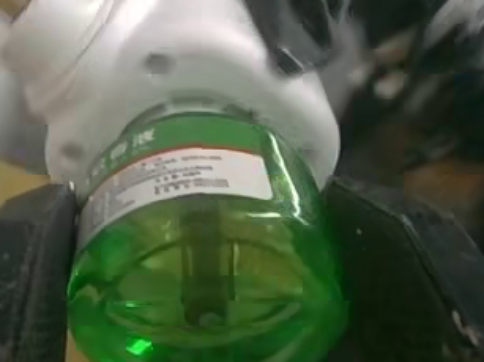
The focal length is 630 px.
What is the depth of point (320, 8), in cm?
12.5
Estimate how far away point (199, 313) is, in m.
0.086
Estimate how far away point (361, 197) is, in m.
0.084
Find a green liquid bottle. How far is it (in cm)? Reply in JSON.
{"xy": [205, 298], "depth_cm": 8.5}
